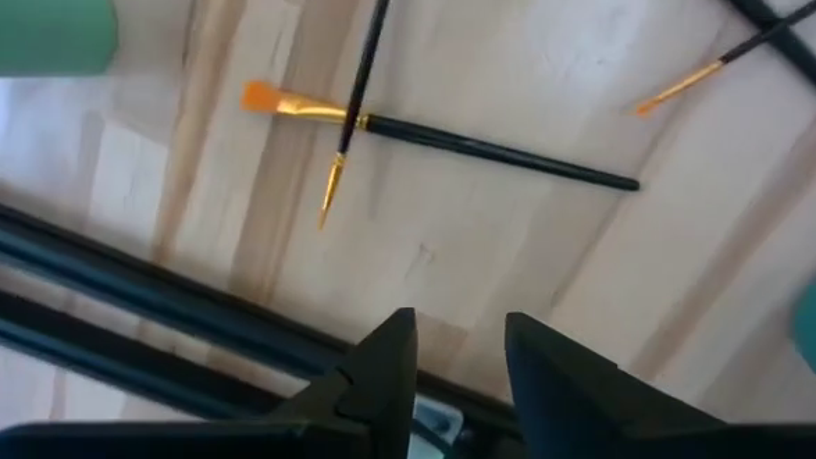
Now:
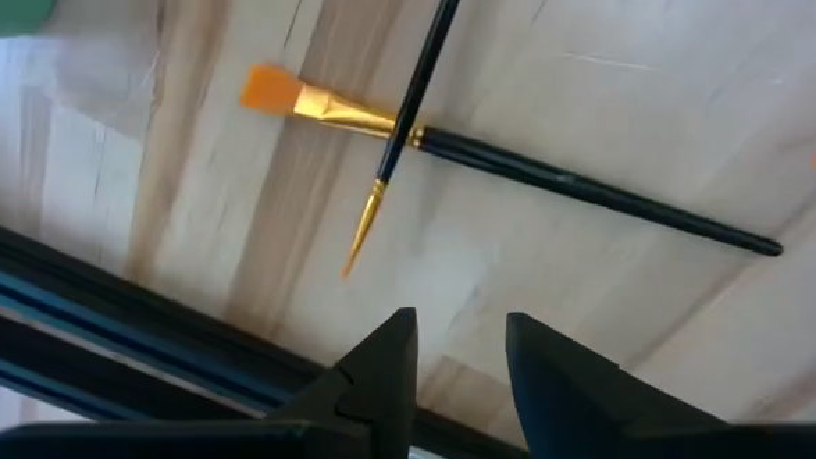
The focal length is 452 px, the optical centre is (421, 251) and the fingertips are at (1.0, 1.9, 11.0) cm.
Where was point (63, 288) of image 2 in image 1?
[103, 271]
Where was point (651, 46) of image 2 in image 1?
[516, 42]
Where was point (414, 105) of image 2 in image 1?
[361, 98]
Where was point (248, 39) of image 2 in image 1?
[243, 64]
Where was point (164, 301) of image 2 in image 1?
[181, 278]
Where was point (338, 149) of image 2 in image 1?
[310, 138]
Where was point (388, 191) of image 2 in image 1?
[347, 162]
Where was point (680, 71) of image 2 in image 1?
[539, 59]
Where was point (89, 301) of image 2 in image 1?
[122, 277]
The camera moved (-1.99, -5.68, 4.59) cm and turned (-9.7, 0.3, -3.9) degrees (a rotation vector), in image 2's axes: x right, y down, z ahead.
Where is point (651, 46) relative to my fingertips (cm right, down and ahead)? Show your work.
Same point in image 1: (516, 42)
Lens distortion: small
With the camera's turn undone = (516, 42) rotated by (9.7, -0.3, 3.9) degrees = (541, -51)
Parallax in x = 541 - 651 = -110 px
Pixels from centre = 541 - 421 = 120 px
Depth = (focal length * move right - pixels from centre * move ahead) / parallax = (452 * (-1.99) - 120 * 4.59) / (-110) = (-899.48 - 550.8) / (-110) = -1450.28 / (-110) = 13.2 cm
Right of the camera = (x - centre x) * depth / focal length = (651 - 421) * 13.2 / 452 = 6.7 cm
Down from the camera = (y - centre y) * depth / focal length = (46 - 251) * 13.2 / 452 = -6.0 cm
From the fingertips = (right, down, depth) - fingertips = (6.7, -6.0, 13.2) - (1.0, 1.9, 11.0) = (5.7, -7.9, 2.2) cm
If I closed now, would that point be between the fingertips? no
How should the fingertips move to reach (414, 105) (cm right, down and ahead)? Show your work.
Same point in image 1: (361, 98)
Lens distortion: small
With the camera's turn undone = (361, 98) rotated by (9.7, -0.3, 3.9) degrees = (368, 2)
Parallax in y = 2 - 105 = -103 px
Pixels from centre = 2 - 251 = -249 px
Depth = (focal length * move down - pixels from centre * move ahead) / parallax = (452 * (-5.68) - (-249) * 4.59) / (-103) = (-2567.36 - (-1142.91)) / (-103) = -1424.45 / (-103) = 13.8 cm
Right of the camera = (x - centre x) * depth / focal length = (414 - 421) * 13.8 / 452 = -0.2 cm
Down from the camera = (y - centre y) * depth / focal length = (105 - 251) * 13.8 / 452 = -4.5 cm
From the fingertips = (right, down, depth) - fingertips = (-0.2, -4.5, 13.8) - (1.0, 1.9, 11.0) = (-1.2, -6.4, 2.8) cm
If I closed now, would that point be between the fingertips? no
